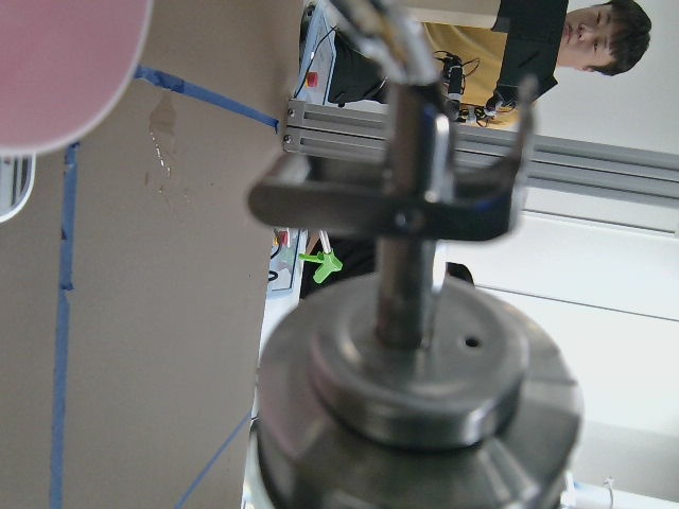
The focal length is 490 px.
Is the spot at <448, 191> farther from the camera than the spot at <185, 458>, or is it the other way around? the spot at <185, 458>
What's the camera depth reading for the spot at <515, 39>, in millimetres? 1162 mm
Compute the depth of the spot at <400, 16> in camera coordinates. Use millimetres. 113 mm
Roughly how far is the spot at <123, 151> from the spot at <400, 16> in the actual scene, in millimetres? 245 mm
